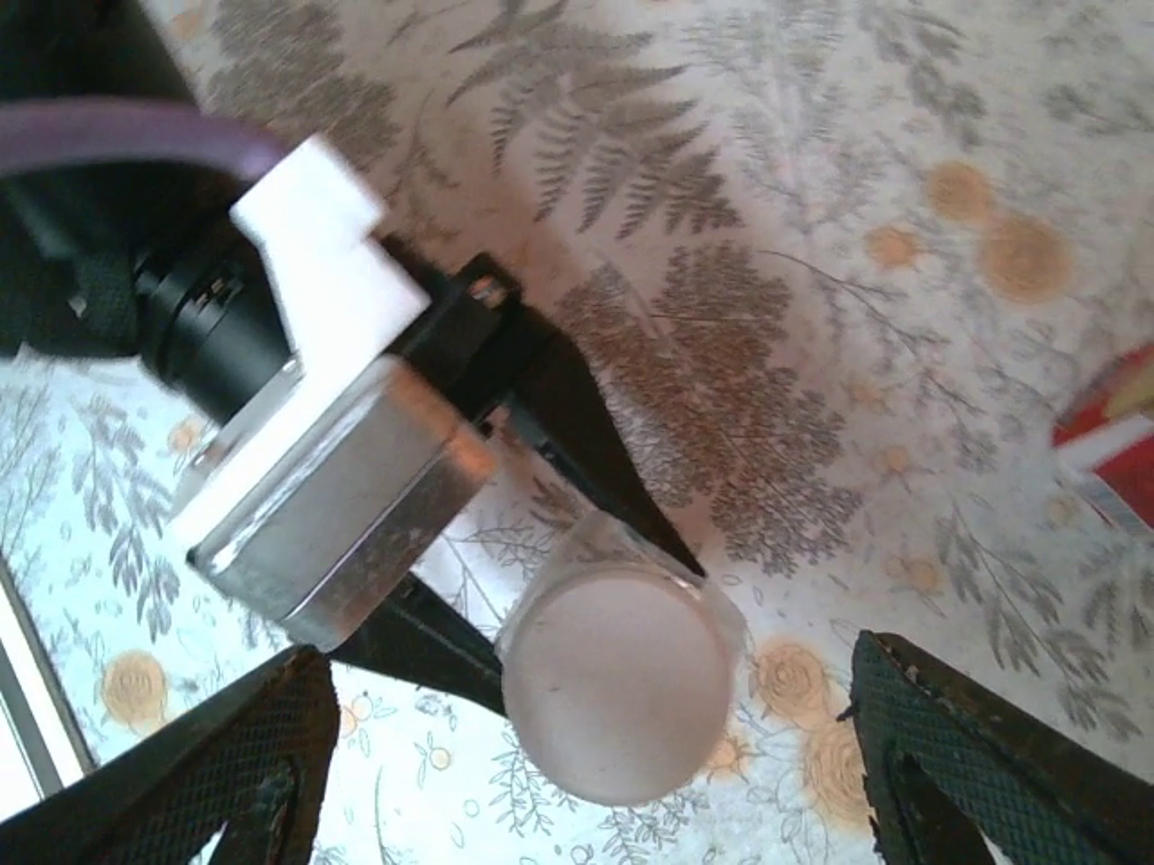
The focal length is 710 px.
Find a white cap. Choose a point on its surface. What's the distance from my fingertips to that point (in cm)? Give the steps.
Where the fingertips would meet: pixel (594, 674), depth: about 9.6 cm
White cap: pixel (619, 658), depth: about 11.8 cm
Ahead = object depth - fingertip depth = 11.8 - 9.6 = 2.2 cm
Right of the fingertips: about 0.5 cm
Down from the fingertips: about 0.5 cm
Total distance = sqrt(ahead^2 + right^2 + down^2) = sqrt(2.2^2 + 0.5^2 + 0.5^2) = 2.3 cm
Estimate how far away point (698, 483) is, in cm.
28.7
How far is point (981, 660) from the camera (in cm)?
27.1
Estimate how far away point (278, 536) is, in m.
0.097
